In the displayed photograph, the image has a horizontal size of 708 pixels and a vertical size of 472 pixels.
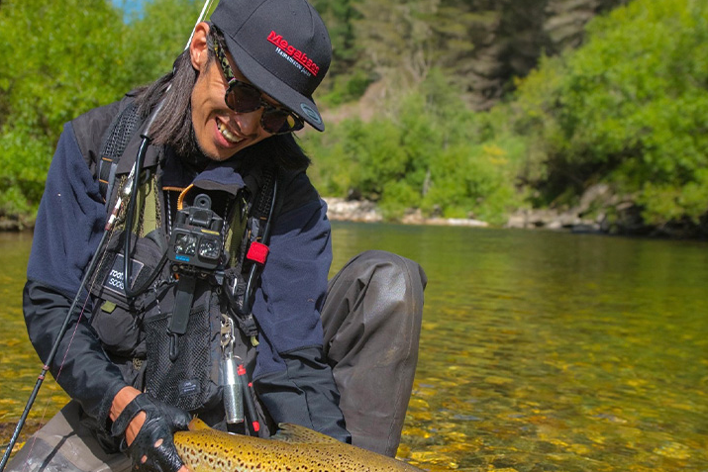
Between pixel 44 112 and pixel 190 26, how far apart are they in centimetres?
792

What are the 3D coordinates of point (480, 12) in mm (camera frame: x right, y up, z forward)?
(13051, 23437, 77126)

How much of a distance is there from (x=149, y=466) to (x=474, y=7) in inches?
3148

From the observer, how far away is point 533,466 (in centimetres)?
425

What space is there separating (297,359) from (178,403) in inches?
20.9

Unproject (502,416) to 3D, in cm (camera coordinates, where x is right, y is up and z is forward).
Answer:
(108, -133, 527)

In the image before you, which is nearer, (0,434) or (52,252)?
(52,252)

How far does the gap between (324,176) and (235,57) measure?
63.4 metres

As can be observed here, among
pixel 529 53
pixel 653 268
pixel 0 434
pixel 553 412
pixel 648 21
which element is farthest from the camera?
pixel 529 53

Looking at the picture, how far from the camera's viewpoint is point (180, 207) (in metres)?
2.98

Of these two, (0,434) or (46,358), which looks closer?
(46,358)

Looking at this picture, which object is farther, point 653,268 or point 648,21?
point 648,21

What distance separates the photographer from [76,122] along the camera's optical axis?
292cm

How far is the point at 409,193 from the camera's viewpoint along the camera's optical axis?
5872 centimetres

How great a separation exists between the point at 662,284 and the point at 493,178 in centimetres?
4079

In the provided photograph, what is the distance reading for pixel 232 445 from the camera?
241 cm

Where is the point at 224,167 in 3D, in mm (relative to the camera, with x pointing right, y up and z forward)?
(-558, 291, 2976)

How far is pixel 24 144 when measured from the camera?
2133 centimetres

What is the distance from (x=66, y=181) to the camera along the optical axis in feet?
9.16

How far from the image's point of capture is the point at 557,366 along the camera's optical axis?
710cm

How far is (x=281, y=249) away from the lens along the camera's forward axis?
3181 millimetres

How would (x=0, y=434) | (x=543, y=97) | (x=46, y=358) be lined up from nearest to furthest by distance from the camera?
(x=46, y=358) → (x=0, y=434) → (x=543, y=97)

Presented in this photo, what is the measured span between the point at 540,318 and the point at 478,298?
1986 mm
